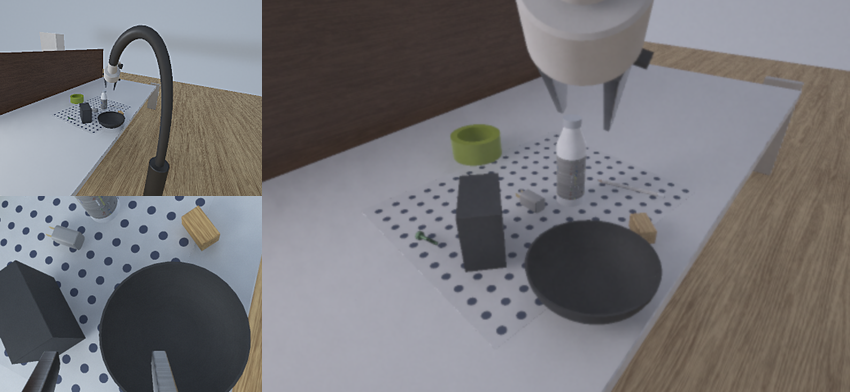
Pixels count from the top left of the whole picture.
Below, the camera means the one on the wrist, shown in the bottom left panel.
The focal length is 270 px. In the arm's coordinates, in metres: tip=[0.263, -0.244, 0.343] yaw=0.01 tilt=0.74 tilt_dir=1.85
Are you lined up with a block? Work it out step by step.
Block: at (200, 228)
Spot straight below the gripper: (162, 346)
Gap right in the picture ≈ 0.055 m
Gap up in the picture ≈ 0.150 m
Picture right, in the arm's axes = (cos(yaw), sin(yaw)) = (cos(0.01), sin(0.01)) = (1.000, 0.010)
Picture up, in the arm's axes = (-sin(yaw), cos(yaw)) = (-0.010, 1.000)
Move = gap right × picture right + gap up × picture up = 0.055 × (1.000, 0.010) + 0.150 × (-0.010, 1.000) = (0.053, 0.151) m
New position = tip + move = (0.263, -0.244) + (0.053, 0.151) = (0.316, -0.093) m
Length of the move = √(0.053² + 0.151²) = 0.160 m
Lined up (within 0.02 m)? 0.160 ≥ 0.02, so no
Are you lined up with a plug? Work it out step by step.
Plug: at (67, 237)
Spot straight below the gripper: (162, 346)
Gap right in the picture ≈ -0.132 m
Gap up in the picture ≈ 0.156 m
Picture right, in the arm's axes = (cos(yaw), sin(yaw)) = (cos(0.01), sin(0.01)) = (1.000, 0.010)
Picture up, in the arm's axes = (-sin(yaw), cos(yaw)) = (-0.010, 1.000)
Move = gap right × picture right + gap up × picture up = -0.132 × (1.000, 0.010) + 0.156 × (-0.010, 1.000) = (-0.134, 0.155) m
New position = tip + move = (0.263, -0.244) + (-0.134, 0.155) = (0.129, -0.089) m
Length of the move = √((-0.134)² + 0.155²) = 0.205 m
Lined up (within 0.02 m)? 0.205 ≥ 0.02, so no
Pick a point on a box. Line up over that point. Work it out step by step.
Box: at (29, 313)
Spot straight below the gripper: (162, 346)
Gap right in the picture ≈ -0.141 m
Gap up in the picture ≈ 0.038 m
Picture right, in the arm's axes = (cos(yaw), sin(yaw)) = (cos(0.01), sin(0.01)) = (1.000, 0.010)
Picture up, in the arm's axes = (-sin(yaw), cos(yaw)) = (-0.010, 1.000)
Move = gap right × picture right + gap up × picture up = -0.141 × (1.000, 0.010) + 0.038 × (-0.010, 1.000) = (-0.141, 0.037) m
New position = tip + move = (0.263, -0.244) + (-0.141, 0.037) = (0.122, -0.207) m
Length of the move = √((-0.141)² + 0.037²) = 0.146 m
Lined up before the move (within 0.02 m)? 0.146 ≥ 0.02, so no
